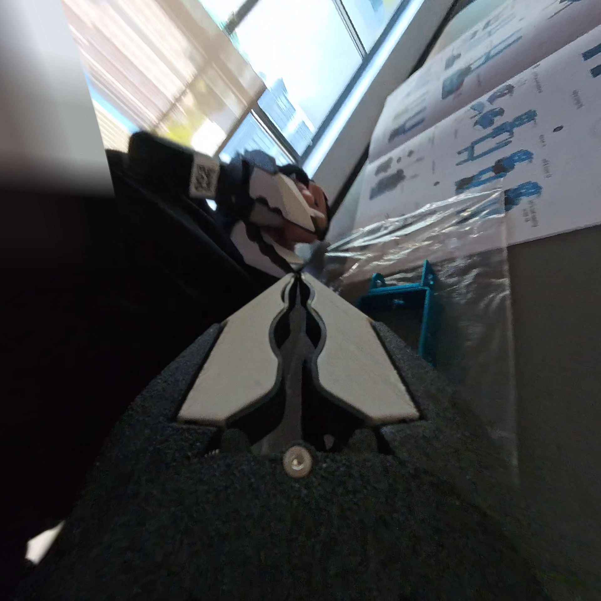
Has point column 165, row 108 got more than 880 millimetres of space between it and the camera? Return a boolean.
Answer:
True
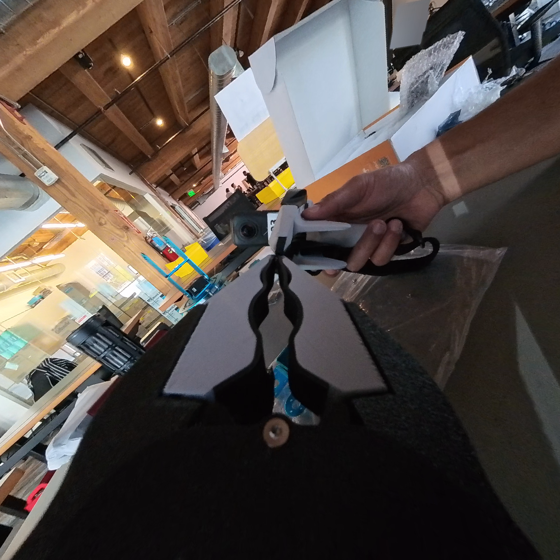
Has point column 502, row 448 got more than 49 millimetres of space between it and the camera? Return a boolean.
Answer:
True
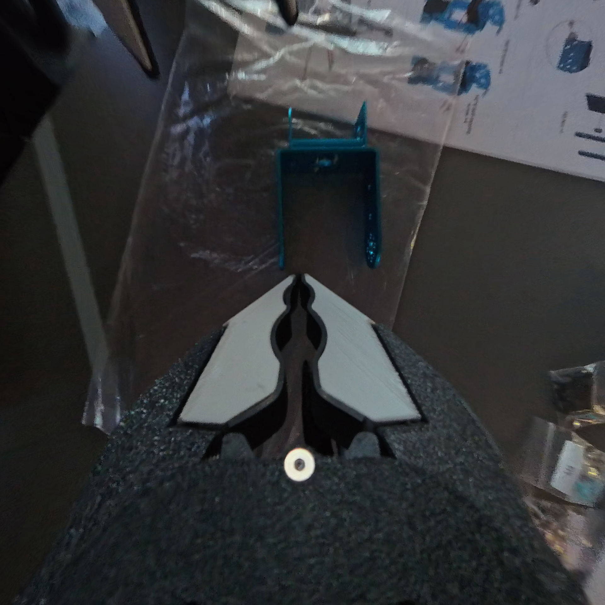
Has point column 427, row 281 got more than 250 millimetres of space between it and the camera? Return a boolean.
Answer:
False
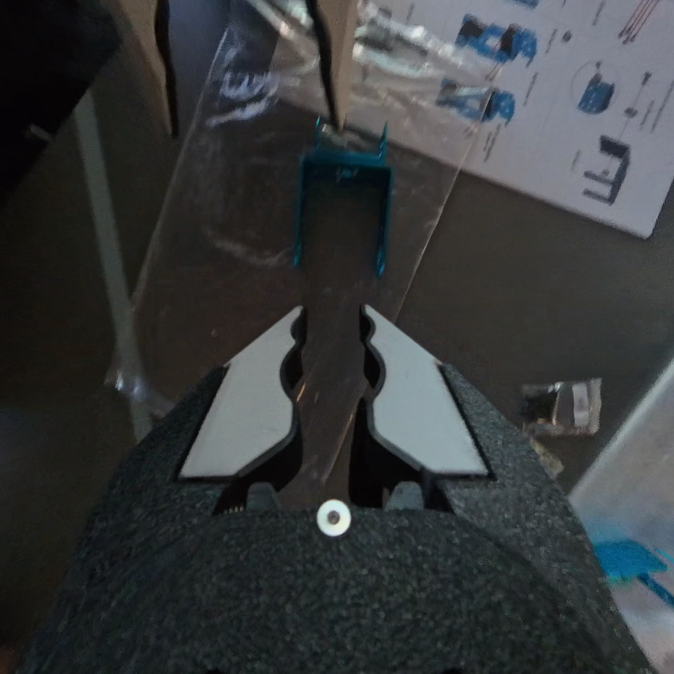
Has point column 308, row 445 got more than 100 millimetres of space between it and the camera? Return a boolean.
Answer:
True
